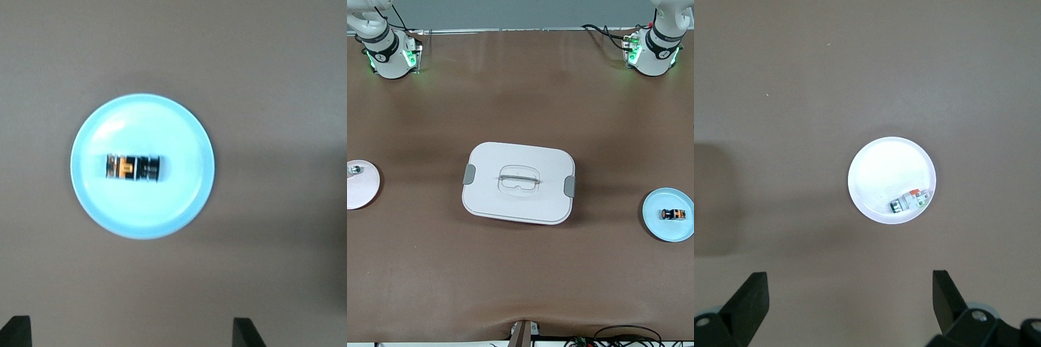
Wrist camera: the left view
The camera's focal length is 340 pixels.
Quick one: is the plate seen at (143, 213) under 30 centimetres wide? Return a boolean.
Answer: True
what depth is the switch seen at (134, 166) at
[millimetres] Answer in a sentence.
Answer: The camera is separated from the switch seen at (134, 166) by 424 millimetres.
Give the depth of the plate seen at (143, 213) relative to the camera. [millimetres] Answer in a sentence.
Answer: The estimated depth of the plate seen at (143, 213) from the camera is 466 millimetres.
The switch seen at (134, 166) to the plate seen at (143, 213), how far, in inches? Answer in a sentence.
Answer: The segment joining the switch seen at (134, 166) and the plate seen at (143, 213) has a length of 2.9 inches.
